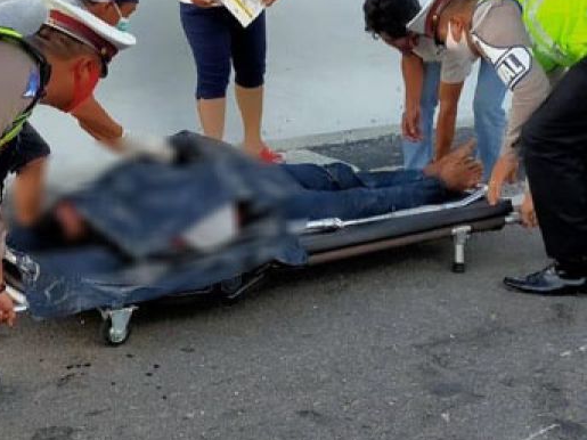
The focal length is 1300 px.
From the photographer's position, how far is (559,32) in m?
5.21

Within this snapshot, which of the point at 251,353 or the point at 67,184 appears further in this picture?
the point at 251,353

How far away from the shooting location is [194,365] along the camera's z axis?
4647mm

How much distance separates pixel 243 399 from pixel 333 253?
1075mm

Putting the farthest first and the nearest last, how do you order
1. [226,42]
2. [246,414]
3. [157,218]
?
1. [226,42]
2. [246,414]
3. [157,218]

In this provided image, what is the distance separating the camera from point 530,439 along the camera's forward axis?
408cm

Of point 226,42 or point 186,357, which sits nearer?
point 186,357

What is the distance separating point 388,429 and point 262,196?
267 cm

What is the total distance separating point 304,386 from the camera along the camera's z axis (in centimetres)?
448

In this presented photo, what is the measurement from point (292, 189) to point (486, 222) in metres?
4.03

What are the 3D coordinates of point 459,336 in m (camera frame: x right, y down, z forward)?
(0.63, 0.44, 4.95)

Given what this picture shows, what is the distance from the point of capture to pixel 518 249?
19.7 feet

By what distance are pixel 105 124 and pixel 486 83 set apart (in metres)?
3.50

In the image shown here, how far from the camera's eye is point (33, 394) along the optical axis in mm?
4390

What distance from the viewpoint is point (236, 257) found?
1.76 metres

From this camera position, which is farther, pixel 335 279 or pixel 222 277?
pixel 335 279

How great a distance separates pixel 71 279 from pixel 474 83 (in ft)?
12.9

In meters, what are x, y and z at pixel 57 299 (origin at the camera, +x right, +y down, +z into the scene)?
(-0.85, 0.29, 4.65)

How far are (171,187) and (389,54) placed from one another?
6.32 meters

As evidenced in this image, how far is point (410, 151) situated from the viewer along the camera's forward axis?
6.57 metres

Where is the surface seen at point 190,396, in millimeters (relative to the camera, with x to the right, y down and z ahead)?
(-347, 594, 4388)

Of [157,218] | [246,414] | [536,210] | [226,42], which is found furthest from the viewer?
[226,42]

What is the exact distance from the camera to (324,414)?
4.27 meters
